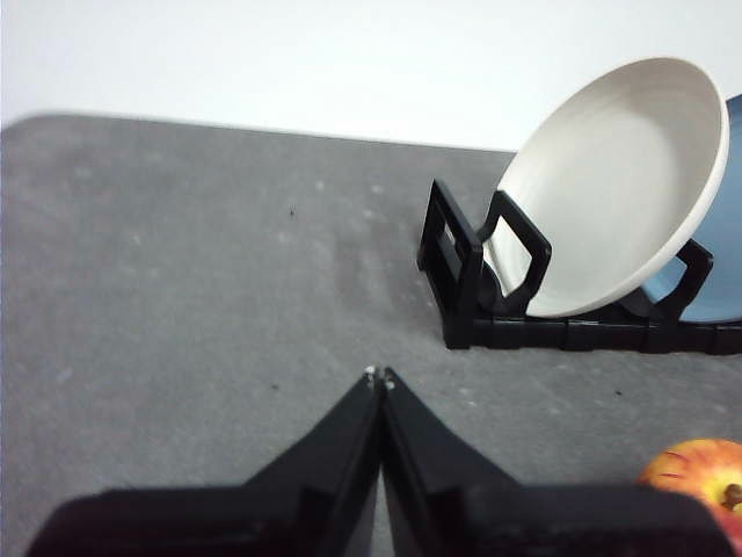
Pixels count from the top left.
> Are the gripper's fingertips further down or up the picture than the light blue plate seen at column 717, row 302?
In the picture, the gripper's fingertips appear further down.
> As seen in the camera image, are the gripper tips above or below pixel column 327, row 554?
In the camera image, the gripper tips are above pixel column 327, row 554.
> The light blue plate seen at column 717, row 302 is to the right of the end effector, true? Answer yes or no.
yes
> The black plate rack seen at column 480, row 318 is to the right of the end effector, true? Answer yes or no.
yes
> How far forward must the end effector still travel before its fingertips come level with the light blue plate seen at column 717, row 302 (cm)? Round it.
That'd be 23 centimeters.
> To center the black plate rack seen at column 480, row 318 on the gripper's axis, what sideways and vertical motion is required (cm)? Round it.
To line the gripper up with the black plate rack seen at column 480, row 318 in its own frame, it should move 7 centimeters right and 8 centimeters down.
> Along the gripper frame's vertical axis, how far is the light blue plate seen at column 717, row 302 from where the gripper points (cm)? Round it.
For the arm to point straight at the light blue plate seen at column 717, row 302, its up/down shift in gripper coordinates is 8 centimeters down.
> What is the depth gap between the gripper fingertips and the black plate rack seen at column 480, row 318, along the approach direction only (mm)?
The black plate rack seen at column 480, row 318 is 213 millimeters ahead.
